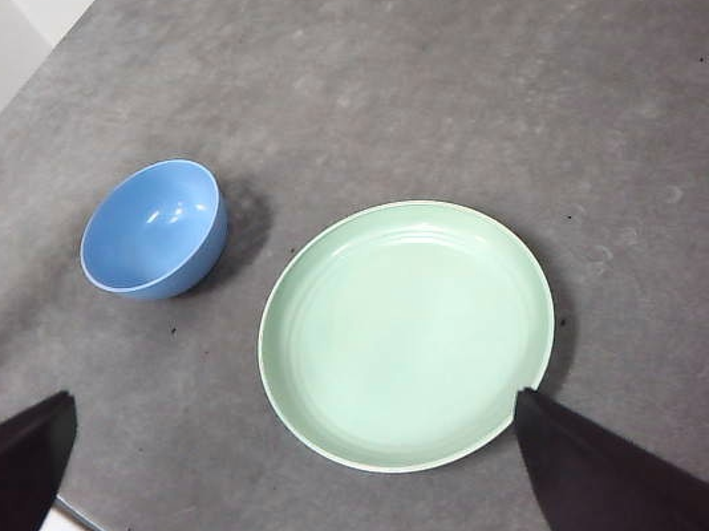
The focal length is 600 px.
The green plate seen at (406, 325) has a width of 0.195 metres.
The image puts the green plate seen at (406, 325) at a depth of 0.419 metres.
